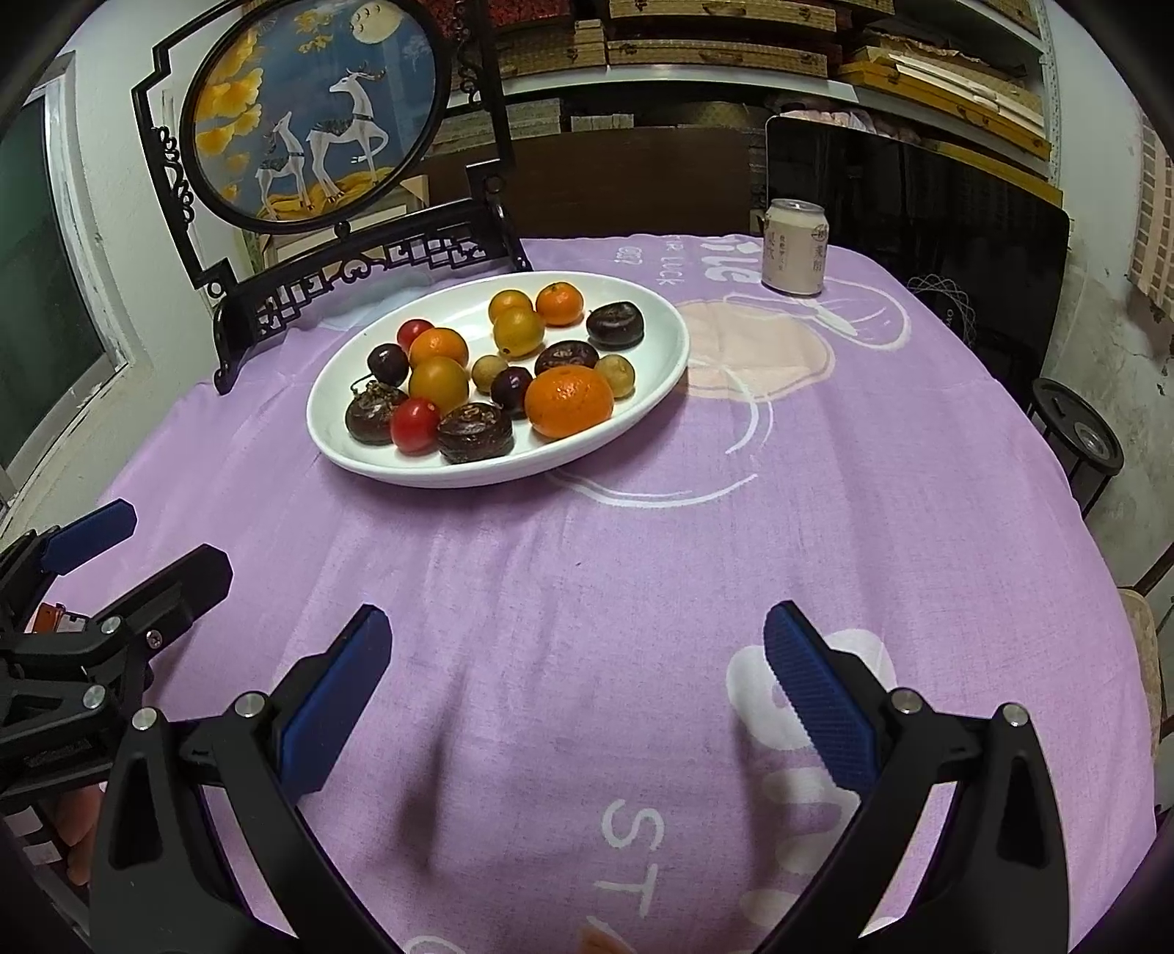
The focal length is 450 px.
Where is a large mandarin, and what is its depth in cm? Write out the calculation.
Position in the image: (569, 402)
Edges: (527, 416), (609, 381)
Apparent span = sqrt((609 - 527)**2 + (416 - 381)**2) = 89 px
Physical span ~ 4.6 cm
Distance from the camera = focal length * physical span / apparent span = 450 * 4.6 / 89 = 23.3 cm
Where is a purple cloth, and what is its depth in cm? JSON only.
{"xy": [843, 478], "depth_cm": 21.1}
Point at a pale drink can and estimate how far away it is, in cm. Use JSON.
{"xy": [793, 247], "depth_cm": 34.8}
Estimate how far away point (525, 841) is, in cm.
11.6
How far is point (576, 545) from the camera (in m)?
0.204
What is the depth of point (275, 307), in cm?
43.0
